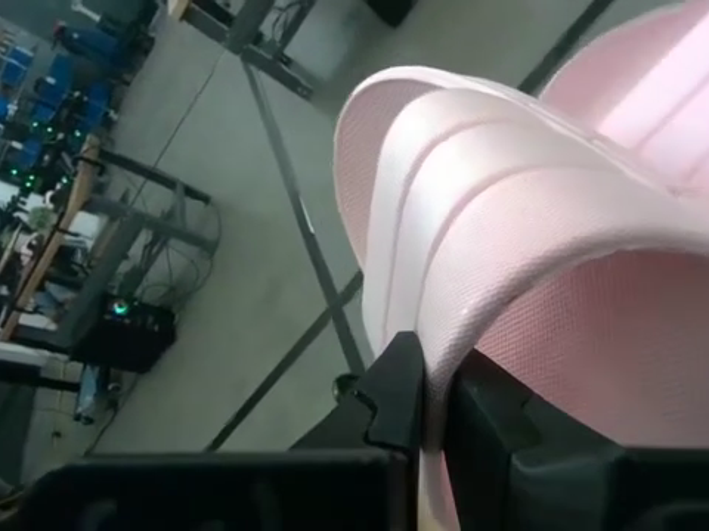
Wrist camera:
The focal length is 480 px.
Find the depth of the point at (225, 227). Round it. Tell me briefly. The point at (225, 227) lies at roughly 310 centimeters from the camera.
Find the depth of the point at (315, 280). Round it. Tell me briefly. The point at (315, 280) lies at roughly 214 centimeters from the camera.
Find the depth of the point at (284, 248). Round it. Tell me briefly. The point at (284, 248) lies at roughly 246 centimeters from the camera.
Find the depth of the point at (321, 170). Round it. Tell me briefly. The point at (321, 170) lies at roughly 243 centimeters from the camera.
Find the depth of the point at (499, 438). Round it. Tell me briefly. The point at (499, 438) lies at roughly 6 centimeters from the camera.
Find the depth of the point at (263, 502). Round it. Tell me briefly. The point at (263, 502) lies at roughly 4 centimeters from the camera.
